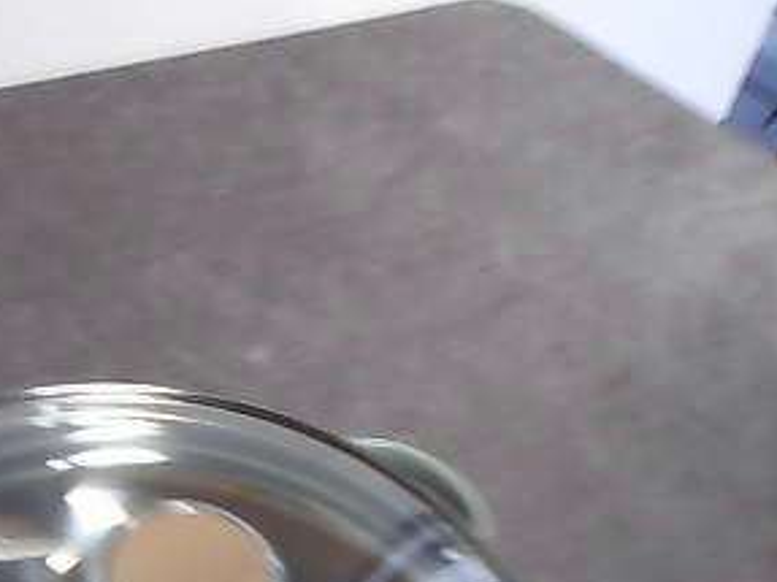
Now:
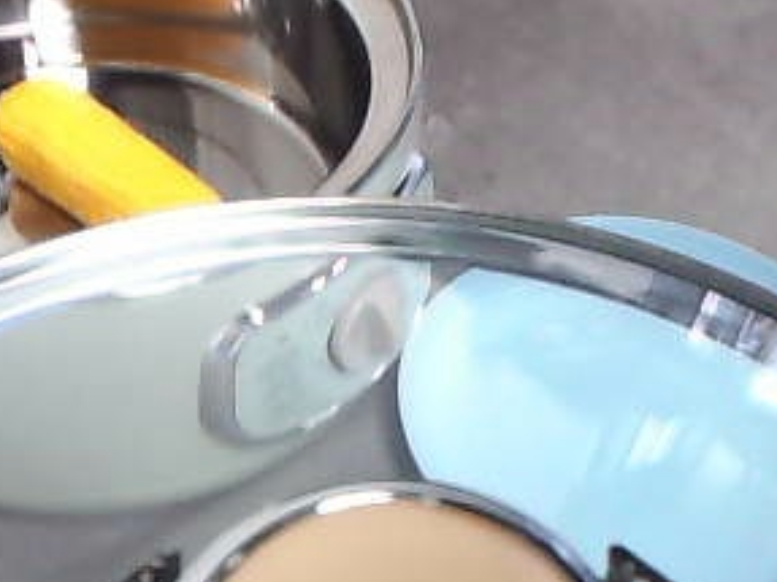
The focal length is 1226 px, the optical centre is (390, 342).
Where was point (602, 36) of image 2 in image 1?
[630, 557]
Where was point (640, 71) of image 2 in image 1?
out of view
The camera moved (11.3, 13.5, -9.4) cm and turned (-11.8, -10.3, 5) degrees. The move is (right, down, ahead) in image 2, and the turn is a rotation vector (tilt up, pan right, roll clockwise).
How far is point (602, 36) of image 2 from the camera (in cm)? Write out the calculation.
In image 1: (630, 557)
Lens distortion: small
With the camera's turn undone = (630, 557) rotated by (11.8, 10.3, -5) degrees = (873, 274)
Parallax in x = 873 − 602 = 271 px
Pixels from centre = 873 − 390 = 483 px
Depth = (focal length × move right − pixels from centre × move ahead) / parallax = (1226 × 11.3 − 483 × (-9.4)) / 271 = (13853.8 − (-4540.2)) / 271 = 18394 / 271 = 67.9 cm
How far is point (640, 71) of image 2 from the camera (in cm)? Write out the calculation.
In image 1: out of view, so can't triangulate
Estimated depth ≈ 65.6 cm
